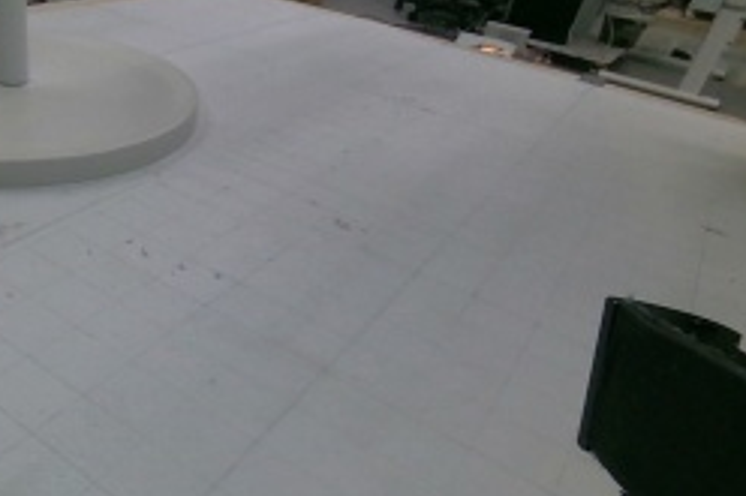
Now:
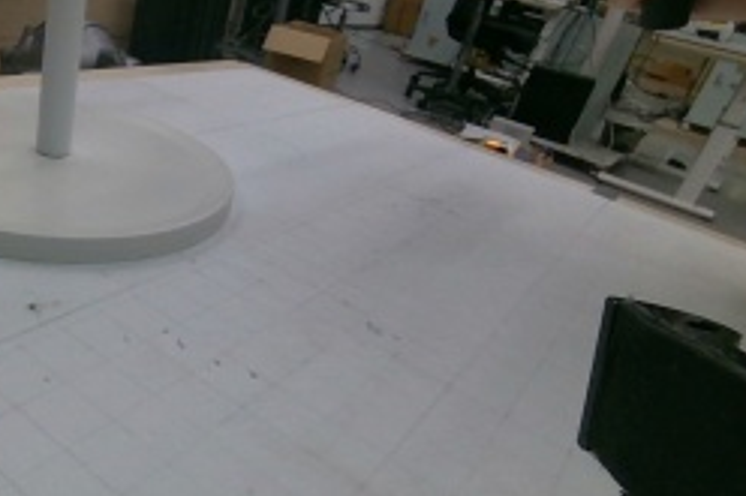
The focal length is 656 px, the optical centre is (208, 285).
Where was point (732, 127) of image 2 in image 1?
[737, 9]
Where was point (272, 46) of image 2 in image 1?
out of view
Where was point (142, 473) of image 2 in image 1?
[106, 372]
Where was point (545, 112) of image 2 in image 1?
[541, 13]
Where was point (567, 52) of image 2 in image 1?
out of view
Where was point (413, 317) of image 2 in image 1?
[383, 211]
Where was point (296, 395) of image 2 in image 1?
[261, 291]
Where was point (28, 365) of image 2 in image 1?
out of view
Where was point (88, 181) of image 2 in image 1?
[47, 106]
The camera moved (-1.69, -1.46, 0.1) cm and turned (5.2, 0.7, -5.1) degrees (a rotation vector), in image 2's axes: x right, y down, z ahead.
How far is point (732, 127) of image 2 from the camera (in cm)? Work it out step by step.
In image 1: (737, 9)
Lens distortion: small
Without the rotation = (737, 9) rotated by (-5.2, -0.7, 5.1) degrees = (727, 124)
Disparity in x = 727 - 732 = -5 px, too small to triangulate
Depth by eye ~ 263.1 cm
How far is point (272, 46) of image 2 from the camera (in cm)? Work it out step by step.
In image 1: out of view, so can't triangulate
Depth by eye ~ 285.5 cm
